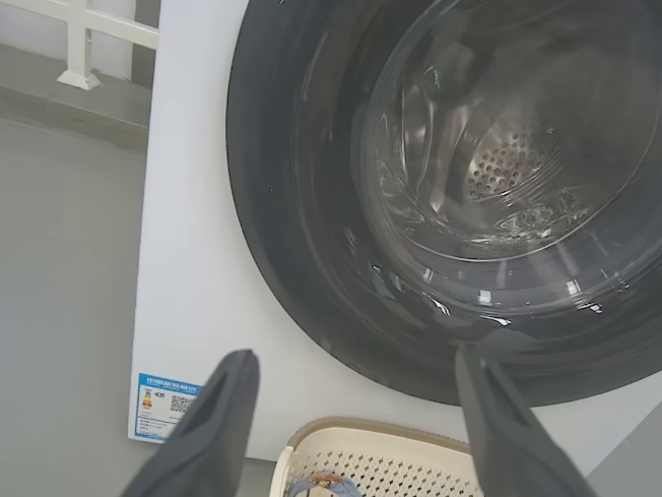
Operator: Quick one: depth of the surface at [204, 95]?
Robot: 0.368 meters
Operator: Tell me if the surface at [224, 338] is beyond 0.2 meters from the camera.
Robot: yes
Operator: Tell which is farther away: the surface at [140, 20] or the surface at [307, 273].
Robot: the surface at [140, 20]
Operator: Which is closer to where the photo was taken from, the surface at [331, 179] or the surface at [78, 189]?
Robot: the surface at [331, 179]
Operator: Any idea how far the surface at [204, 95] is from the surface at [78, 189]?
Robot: 0.747 meters
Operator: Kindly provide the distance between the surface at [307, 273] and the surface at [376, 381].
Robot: 0.139 meters
